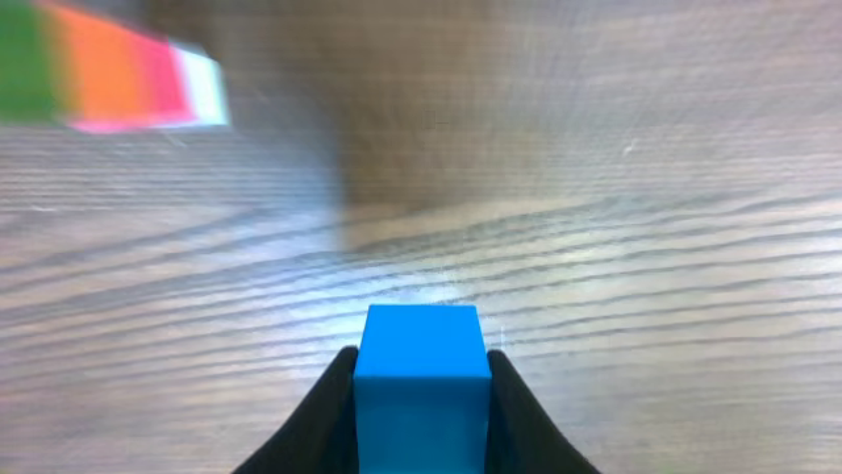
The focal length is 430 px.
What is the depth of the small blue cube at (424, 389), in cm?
8.2
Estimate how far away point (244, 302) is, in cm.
17.3
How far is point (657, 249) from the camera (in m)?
0.171
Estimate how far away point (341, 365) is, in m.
0.088
